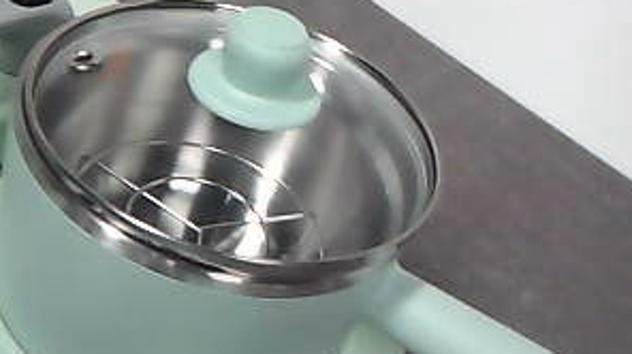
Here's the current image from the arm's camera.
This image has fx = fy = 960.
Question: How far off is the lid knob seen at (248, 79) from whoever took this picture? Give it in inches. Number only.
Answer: 13.4

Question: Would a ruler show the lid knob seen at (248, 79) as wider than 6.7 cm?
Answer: Nope.

